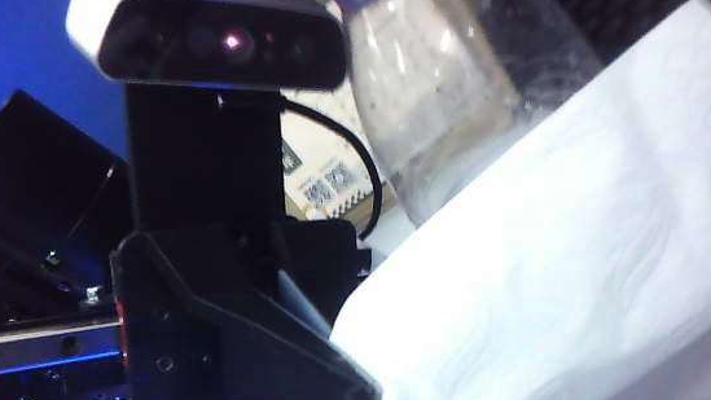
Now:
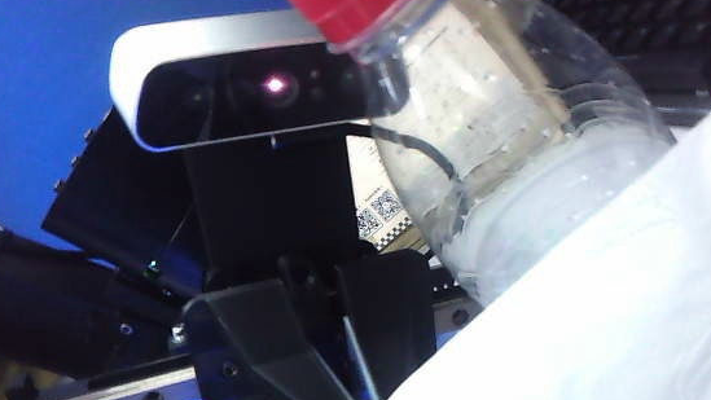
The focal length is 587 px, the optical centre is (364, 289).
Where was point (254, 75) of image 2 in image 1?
moved
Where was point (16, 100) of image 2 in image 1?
out of view
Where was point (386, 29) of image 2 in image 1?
out of view
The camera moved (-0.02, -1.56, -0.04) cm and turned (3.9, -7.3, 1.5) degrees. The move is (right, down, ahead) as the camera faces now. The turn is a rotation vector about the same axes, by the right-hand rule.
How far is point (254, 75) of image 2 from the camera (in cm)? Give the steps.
Same point in image 1: it moved, so can't triangulate
Estimated depth: about 14.6 cm
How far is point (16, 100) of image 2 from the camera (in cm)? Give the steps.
Same point in image 1: out of view, so can't triangulate
Estimated depth: about 53.5 cm
